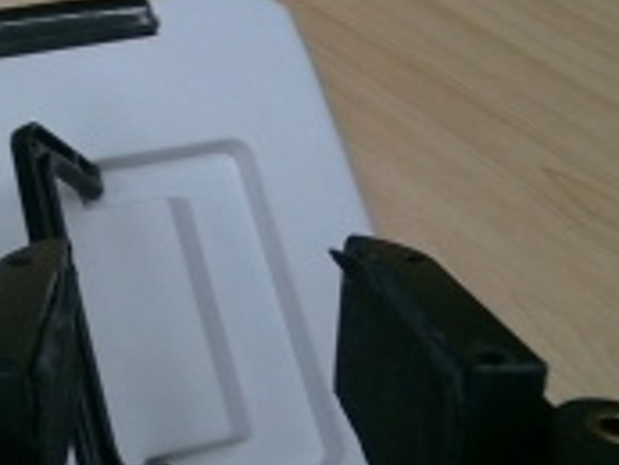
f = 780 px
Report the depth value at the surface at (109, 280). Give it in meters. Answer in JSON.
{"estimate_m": 0.231}
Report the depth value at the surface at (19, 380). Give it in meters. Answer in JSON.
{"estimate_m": 0.068}
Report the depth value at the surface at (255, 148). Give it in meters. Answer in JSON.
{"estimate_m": 0.259}
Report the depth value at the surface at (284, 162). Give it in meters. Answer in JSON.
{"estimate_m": 0.260}
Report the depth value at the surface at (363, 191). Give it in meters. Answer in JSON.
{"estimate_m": 0.290}
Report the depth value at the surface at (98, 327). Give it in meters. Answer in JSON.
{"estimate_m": 0.225}
